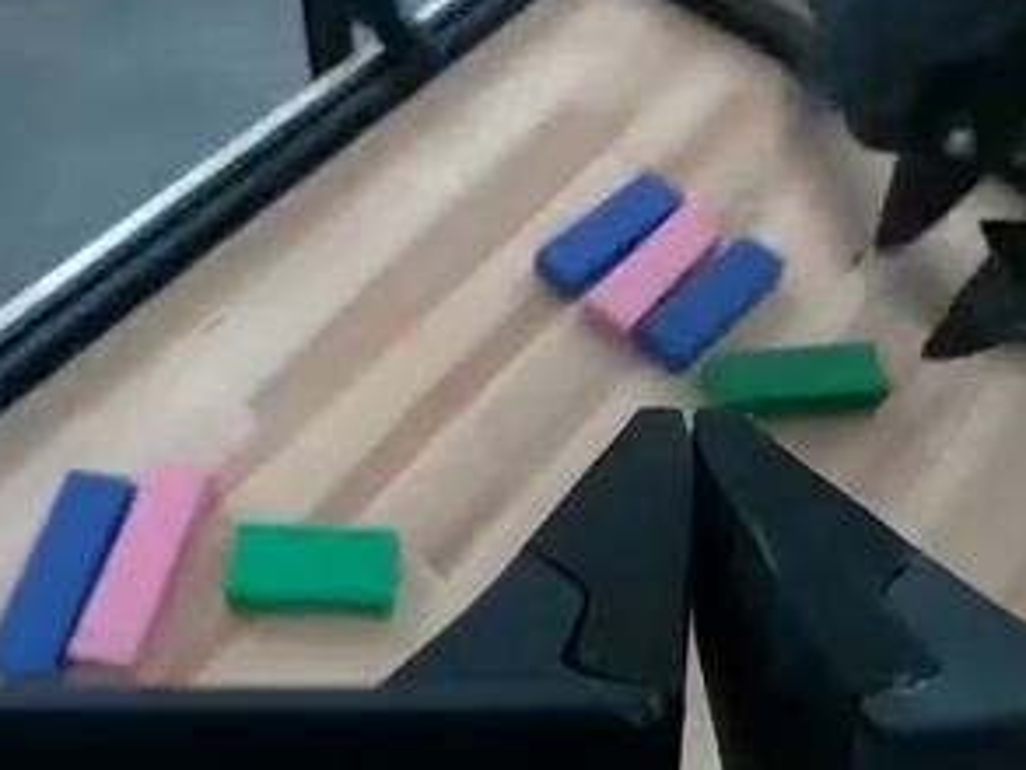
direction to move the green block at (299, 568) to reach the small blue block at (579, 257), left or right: right
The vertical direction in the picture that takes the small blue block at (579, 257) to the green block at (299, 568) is down.
